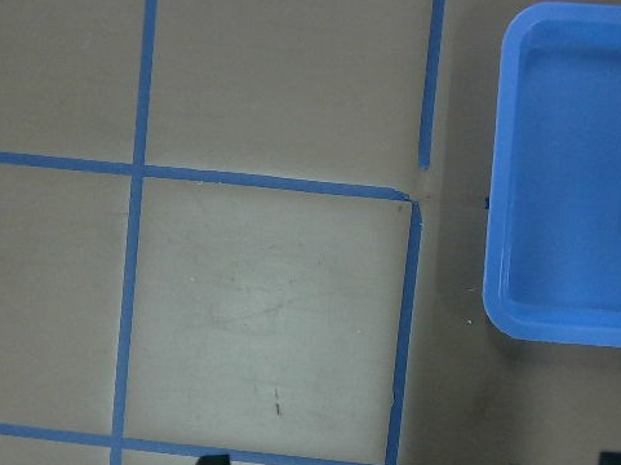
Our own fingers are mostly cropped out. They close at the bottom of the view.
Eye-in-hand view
### For alignment with the blue tray at pixel (619, 93), would you move the gripper left or right?
right

### Based on the wrist camera, what up or down move of the end effector aligns it with the blue tray at pixel (619, 93)?
up 0.146 metres

### How far is it, along the gripper's heading, from the fingertips to the blue tray at pixel (619, 93)?
0.348 metres

